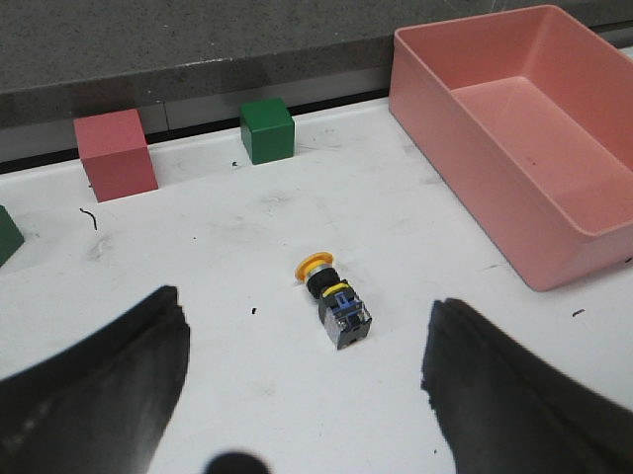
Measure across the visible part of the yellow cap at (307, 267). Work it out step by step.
Actual size ≈ 3.4 cm
Opposite edges: (296, 275), (329, 254)
Size in the image = √((329 − 296)² + (275 − 254)²) = 39 px
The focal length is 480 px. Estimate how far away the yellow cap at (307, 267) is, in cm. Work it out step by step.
Depth = focal length × actual size / size in the image = 480 × 3.4 / 39 = 41.8 cm
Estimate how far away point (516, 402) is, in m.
0.078
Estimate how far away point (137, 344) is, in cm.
8.8
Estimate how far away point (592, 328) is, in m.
0.427
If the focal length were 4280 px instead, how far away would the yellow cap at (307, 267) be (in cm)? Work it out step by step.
Depth = focal length × actual size / size in the image = 4280 × 3.4 / 39 = 373.1 cm
